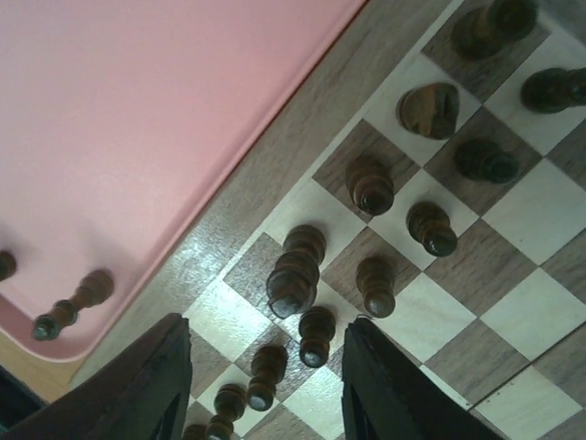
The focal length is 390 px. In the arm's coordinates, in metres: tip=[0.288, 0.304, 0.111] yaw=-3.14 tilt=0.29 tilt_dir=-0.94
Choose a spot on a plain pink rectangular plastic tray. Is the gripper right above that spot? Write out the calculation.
Plain pink rectangular plastic tray: pixel (112, 86)
Where the gripper would land: (283, 297)
Gap right in the image ≈ -0.095 m
Gap up in the image ≈ 0.066 m
Image right, in the arm's axes = (cos(yaw), sin(yaw)) = (cos(-3.14), sin(-3.14)) = (-1.000, -0.002)
Image up, in the arm's axes = (-sin(yaw), cos(yaw)) = (0.002, -1.000)
Move = gap right · image right + gap up · image up = -0.095 · (-1.000, -0.002) + 0.066 · (0.002, -1.000) = (0.095, -0.066) m
New position = tip + move = (0.288, 0.304) + (0.095, -0.066) = (0.383, 0.238) m
Length of the move = √(0.095² + (-0.066)²) = 0.116 m
Lined up (within 0.02 m)? 0.116 ≥ 0.02, so no
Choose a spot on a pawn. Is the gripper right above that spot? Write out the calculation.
Pawn: pixel (429, 222)
Where the gripper would land: (283, 297)
Gap right in the image ≈ 0.046 m
Gap up in the image ≈ 0.016 m
Image right, in the arm's axes = (cos(yaw), sin(yaw)) = (cos(-3.14), sin(-3.14)) = (-1.000, -0.002)
Image up, in the arm's axes = (-sin(yaw), cos(yaw)) = (0.002, -1.000)
Move = gap right · image right + gap up · image up = 0.046 · (-1.000, -0.002) + 0.016 · (0.002, -1.000) = (-0.046, -0.016) m
New position = tip + move = (0.288, 0.304) + (-0.046, -0.016) = (0.242, 0.288) m
Length of the move = √((-0.046)² + (-0.016)²) = 0.049 m
Lined up (within 0.02 m)? 0.049 ≥ 0.02, so no
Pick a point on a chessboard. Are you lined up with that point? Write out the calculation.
Chessboard: pixel (489, 317)
Where the gripper would land: (283, 297)
Gap right in the image ≈ 0.078 m
Gap up in the image ≈ -0.027 m
Image right, in the arm's axes = (cos(yaw), sin(yaw)) = (cos(-3.14), sin(-3.14)) = (-1.000, -0.002)
Image up, in the arm's axes = (-sin(yaw), cos(yaw)) = (0.002, -1.000)
Move = gap right · image right + gap up · image up = 0.078 · (-1.000, -0.002) + (-0.027) · (0.002, -1.000) = (-0.078, 0.027) m
New position = tip + move = (0.288, 0.304) + (-0.078, 0.027) = (0.210, 0.331) m
Length of the move = √((-0.078)² + 0.027²) = 0.083 m
Lined up (within 0.02 m)? 0.083 ≥ 0.02, so no
